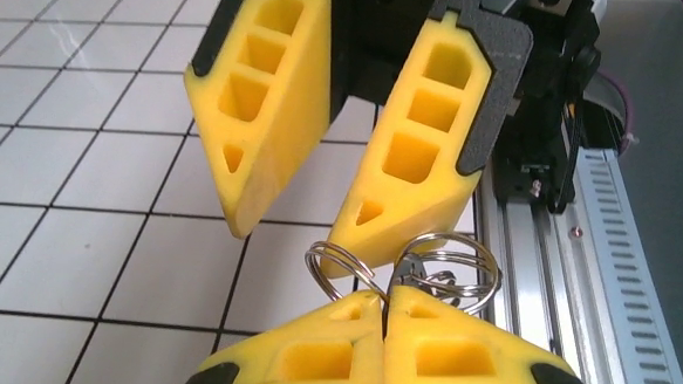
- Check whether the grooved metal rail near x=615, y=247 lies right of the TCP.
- Yes.
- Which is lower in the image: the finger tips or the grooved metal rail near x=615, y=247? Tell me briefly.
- In the image, the finger tips appear lower than the grooved metal rail near x=615, y=247.
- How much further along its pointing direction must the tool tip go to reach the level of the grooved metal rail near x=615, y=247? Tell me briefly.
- Close to 9.6 inches.
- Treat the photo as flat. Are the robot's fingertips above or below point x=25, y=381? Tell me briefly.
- The robot's fingertips appear above point x=25, y=381 in the photo.
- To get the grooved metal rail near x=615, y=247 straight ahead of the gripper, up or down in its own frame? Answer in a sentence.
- You'd move down.
